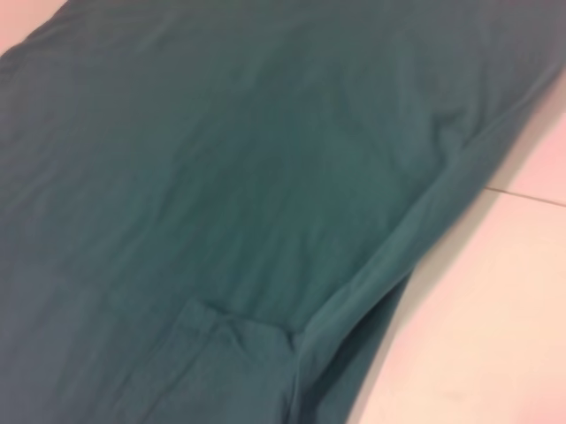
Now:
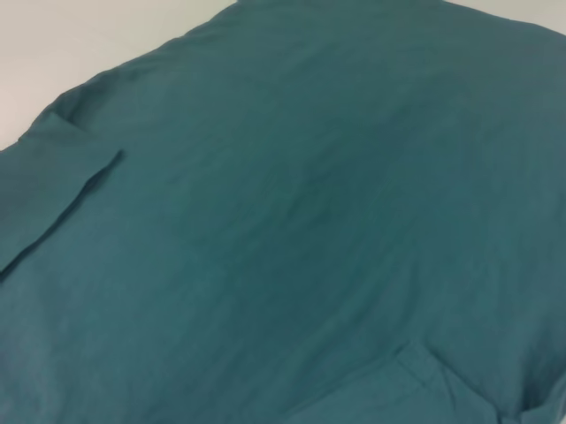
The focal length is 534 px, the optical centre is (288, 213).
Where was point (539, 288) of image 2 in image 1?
[432, 226]
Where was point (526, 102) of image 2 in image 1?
[389, 38]
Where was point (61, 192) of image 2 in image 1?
out of view
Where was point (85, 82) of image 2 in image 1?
out of view
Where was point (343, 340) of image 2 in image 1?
[242, 336]
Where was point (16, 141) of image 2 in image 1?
out of view
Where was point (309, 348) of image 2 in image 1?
[206, 356]
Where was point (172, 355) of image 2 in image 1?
[55, 406]
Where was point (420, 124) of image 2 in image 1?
[287, 85]
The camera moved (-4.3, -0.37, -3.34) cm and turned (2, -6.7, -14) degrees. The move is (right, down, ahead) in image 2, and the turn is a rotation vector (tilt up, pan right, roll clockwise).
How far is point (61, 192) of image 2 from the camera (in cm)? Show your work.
Same point in image 1: out of view, so can't triangulate
Depth ≈ 45.1 cm
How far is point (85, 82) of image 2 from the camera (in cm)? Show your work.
Same point in image 1: out of view, so can't triangulate
Depth ≈ 56.1 cm
